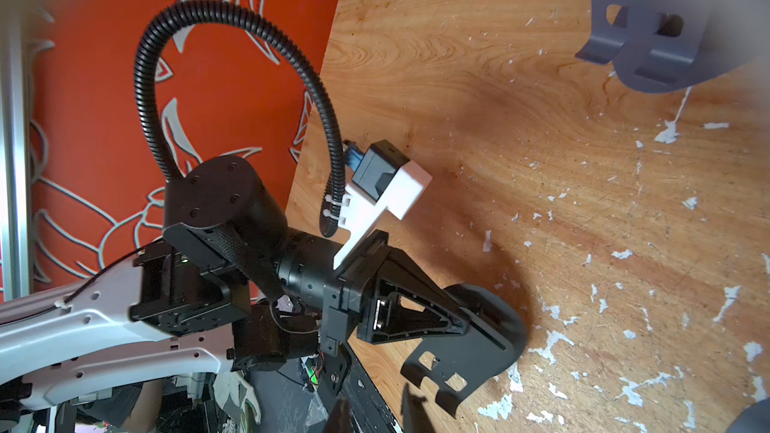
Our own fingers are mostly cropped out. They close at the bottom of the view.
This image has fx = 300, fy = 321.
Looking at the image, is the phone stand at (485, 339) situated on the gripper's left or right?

Right

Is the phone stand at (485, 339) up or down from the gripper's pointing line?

Down

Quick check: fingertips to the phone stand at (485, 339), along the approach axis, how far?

Around 11.9 cm

